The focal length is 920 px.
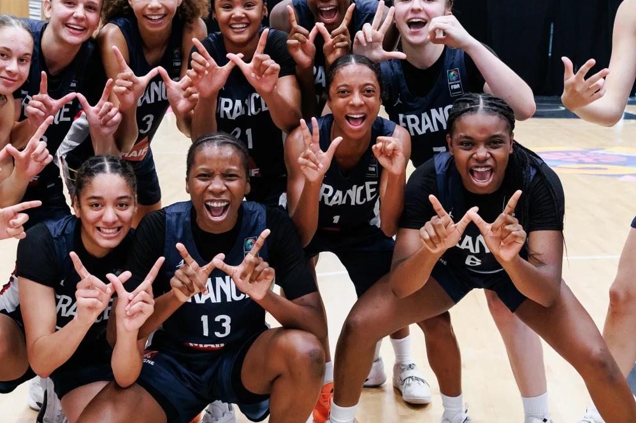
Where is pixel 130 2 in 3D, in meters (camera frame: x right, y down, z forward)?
(-0.71, -0.79, 3.44)

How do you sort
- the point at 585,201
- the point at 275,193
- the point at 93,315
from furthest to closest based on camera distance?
the point at 585,201, the point at 275,193, the point at 93,315

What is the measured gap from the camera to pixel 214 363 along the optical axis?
2.97m

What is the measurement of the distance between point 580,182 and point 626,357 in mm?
7007

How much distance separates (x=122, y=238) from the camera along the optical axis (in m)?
2.94

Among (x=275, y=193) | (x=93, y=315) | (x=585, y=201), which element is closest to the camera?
(x=93, y=315)

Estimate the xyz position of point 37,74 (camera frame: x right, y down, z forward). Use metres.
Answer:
(-1.04, -0.51, 3.37)

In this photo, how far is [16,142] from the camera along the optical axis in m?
3.32

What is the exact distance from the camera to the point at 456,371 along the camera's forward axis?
3288mm

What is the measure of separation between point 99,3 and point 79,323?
1.36 m

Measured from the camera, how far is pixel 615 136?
1468 centimetres

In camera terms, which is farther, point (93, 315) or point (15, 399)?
point (15, 399)

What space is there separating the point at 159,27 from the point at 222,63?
10.8 inches

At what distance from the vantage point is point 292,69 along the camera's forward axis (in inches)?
135

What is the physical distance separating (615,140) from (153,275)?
1251 cm

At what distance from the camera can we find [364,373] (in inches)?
122

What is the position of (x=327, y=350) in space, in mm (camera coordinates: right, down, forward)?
(29, 450, 2969)

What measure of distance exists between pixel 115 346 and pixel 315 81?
130 cm

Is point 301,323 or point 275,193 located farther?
point 275,193

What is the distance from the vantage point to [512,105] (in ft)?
10.4

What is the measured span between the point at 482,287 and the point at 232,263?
0.81 m

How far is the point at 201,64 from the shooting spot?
327cm

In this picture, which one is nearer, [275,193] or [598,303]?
[275,193]
